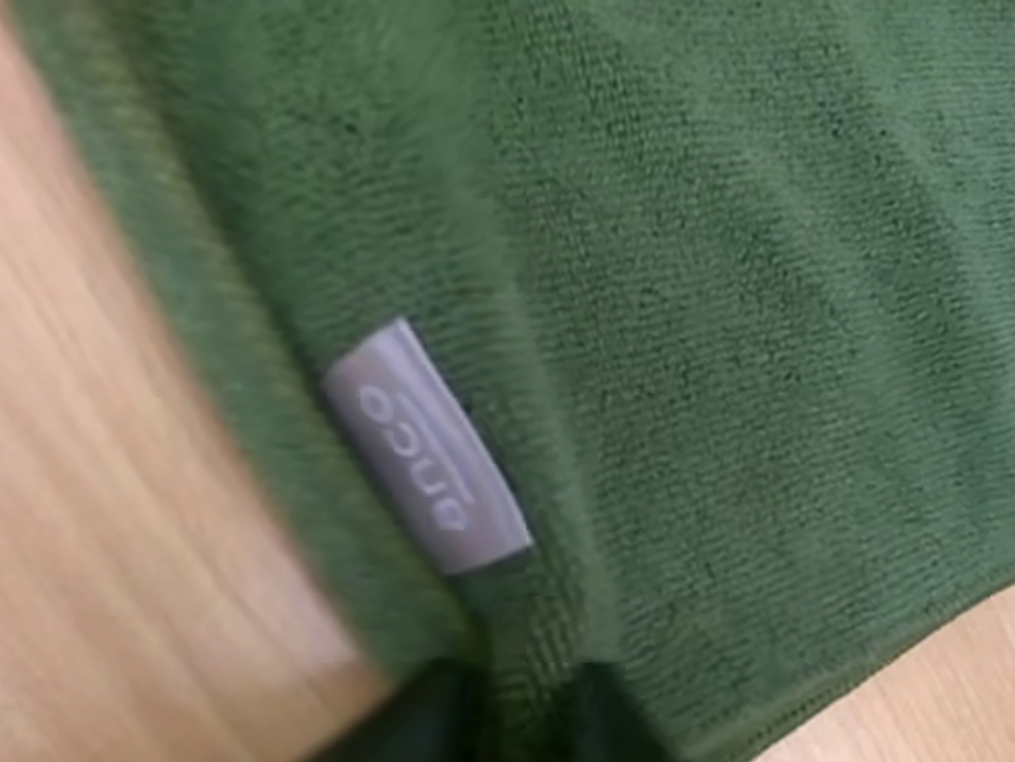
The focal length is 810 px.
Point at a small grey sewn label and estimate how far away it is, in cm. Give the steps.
Location: (427, 446)
Edge pixels: (358, 346), (494, 564)
Apparent size = sqrt((494 - 358)^2 + (564 - 346)^2) = 257 px
Physical size: about 3.6 cm
Distance from the camera = focal length * physical size / apparent size = 810 * 3.6 / 257 = 11.3 cm
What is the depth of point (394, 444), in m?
0.113
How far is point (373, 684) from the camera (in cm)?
11.5
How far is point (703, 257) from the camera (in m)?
0.142
